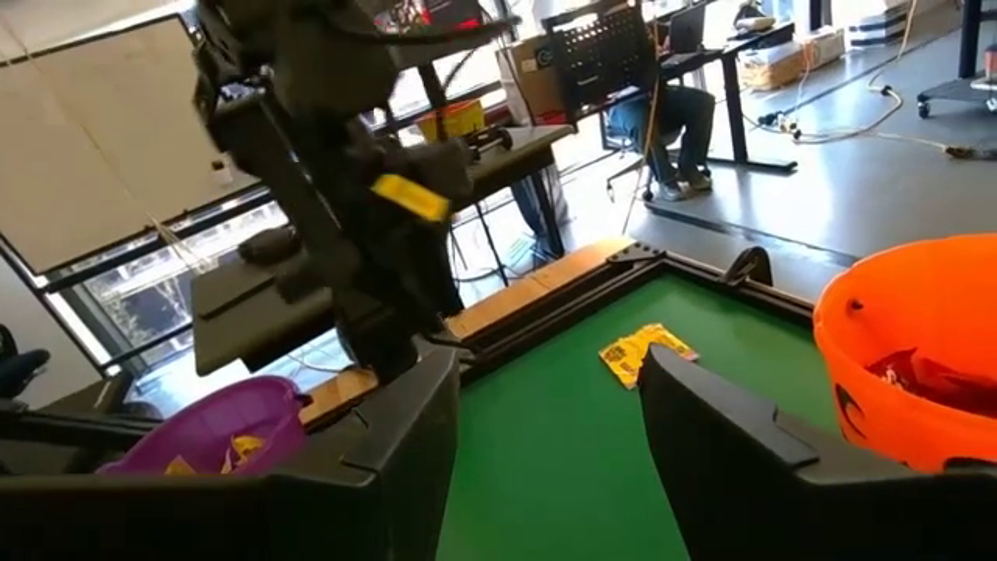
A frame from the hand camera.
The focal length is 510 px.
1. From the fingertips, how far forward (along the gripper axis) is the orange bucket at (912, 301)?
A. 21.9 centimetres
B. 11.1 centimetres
A.
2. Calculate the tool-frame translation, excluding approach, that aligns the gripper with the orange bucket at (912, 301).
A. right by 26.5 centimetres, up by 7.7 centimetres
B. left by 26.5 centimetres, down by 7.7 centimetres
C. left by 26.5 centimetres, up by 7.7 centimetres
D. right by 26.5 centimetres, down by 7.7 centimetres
D.
